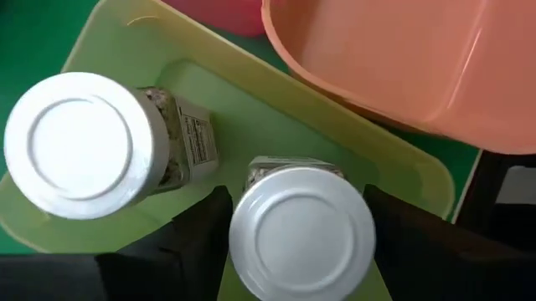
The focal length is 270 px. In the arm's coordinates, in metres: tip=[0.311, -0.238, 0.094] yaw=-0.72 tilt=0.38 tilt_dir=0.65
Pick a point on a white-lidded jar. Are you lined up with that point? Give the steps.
White-lidded jar: at (301, 237)
Spot straight below the gripper: (295, 200)
Error right in the picture ≈ -0.005 m, ignoring height (the point only appears right of the landing spot because of the viewpoint)
Error up in the picture ≈ -0.005 m
Picture right, in the arm's axes = (cos(yaw), sin(yaw)) = (cos(-0.72), sin(-0.72)) = (0.752, -0.659)
Picture up, in the arm's axes = (-sin(yaw), cos(yaw)) = (0.659, 0.752)
Move = error right · picture right + error up · picture up = -0.005 · (0.752, -0.659) + (-0.005) · (0.659, 0.752) = (-0.007, 0.000) m
New position = tip + move = (0.311, -0.238) + (-0.007, 0.000) = (0.304, -0.238) m
Distance to move = √((-0.007)² + 0.000²) = 0.007 m
Lined up (within 0.02 m)? 0.007 < 0.02, so yes
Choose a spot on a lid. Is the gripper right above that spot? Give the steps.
Lid: at (239, 210)
Spot straight below the gripper: (295, 200)
Error right in the picture ≈ -0.022 m
Error up in the picture ≈ 0.002 m
Picture right, in the arm's axes = (cos(yaw), sin(yaw)) = (cos(-0.72), sin(-0.72)) = (0.752, -0.659)
Picture up, in the arm's axes = (-sin(yaw), cos(yaw)) = (0.659, 0.752)
Move = error right · picture right + error up · picture up = -0.022 · (0.752, -0.659) + 0.002 · (0.659, 0.752) = (-0.015, 0.016) m
New position = tip + move = (0.311, -0.238) + (-0.015, 0.016) = (0.296, -0.222) m
Distance to move = √((-0.015)² + 0.016²) = 0.022 m
Lined up (within 0.02 m)? 0.022 ≥ 0.02, so no
